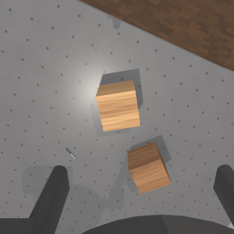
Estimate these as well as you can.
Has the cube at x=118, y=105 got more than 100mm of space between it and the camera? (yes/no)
yes
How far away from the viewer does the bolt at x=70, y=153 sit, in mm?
408mm
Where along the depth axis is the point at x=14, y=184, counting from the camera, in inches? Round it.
18in
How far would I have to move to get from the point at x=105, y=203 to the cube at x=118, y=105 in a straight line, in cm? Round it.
26cm
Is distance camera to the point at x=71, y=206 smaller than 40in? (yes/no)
yes
